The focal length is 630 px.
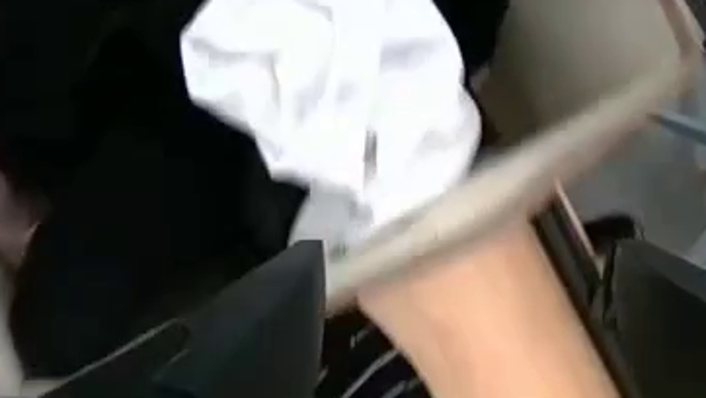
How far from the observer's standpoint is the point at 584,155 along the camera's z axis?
244mm

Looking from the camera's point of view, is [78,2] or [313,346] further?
[78,2]

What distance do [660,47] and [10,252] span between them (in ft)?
0.902

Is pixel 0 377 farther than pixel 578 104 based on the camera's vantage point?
No

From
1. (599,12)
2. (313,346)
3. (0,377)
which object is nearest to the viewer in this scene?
(313,346)

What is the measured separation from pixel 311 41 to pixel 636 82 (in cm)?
14.8

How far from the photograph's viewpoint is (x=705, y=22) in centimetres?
160.0

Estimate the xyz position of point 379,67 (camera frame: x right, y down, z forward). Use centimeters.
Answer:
(1.0, -4.6, 22.1)

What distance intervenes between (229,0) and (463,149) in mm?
98

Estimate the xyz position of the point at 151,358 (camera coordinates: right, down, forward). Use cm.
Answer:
(-2.0, 1.6, 6.7)

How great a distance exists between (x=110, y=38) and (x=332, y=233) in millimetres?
108

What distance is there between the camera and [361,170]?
216 millimetres

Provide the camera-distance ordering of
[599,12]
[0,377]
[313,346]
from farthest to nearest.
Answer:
1. [599,12]
2. [0,377]
3. [313,346]

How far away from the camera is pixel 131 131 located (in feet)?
0.803

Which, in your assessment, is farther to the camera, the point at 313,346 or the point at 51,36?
the point at 51,36

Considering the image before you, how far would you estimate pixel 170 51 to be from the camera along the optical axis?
22.6cm

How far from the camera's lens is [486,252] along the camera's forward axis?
428 millimetres

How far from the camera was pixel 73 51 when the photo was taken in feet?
0.797

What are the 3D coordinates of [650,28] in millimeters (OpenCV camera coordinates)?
(135, -78, 272)

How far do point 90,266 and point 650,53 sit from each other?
249mm

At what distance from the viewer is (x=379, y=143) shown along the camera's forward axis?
219mm

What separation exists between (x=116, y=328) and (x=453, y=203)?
0.123 m

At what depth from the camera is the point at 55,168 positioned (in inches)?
9.84
